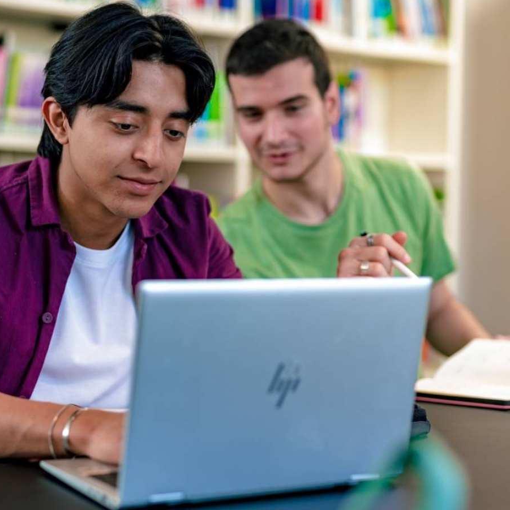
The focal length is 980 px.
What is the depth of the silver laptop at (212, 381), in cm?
87.3
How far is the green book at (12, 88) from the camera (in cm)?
273.8
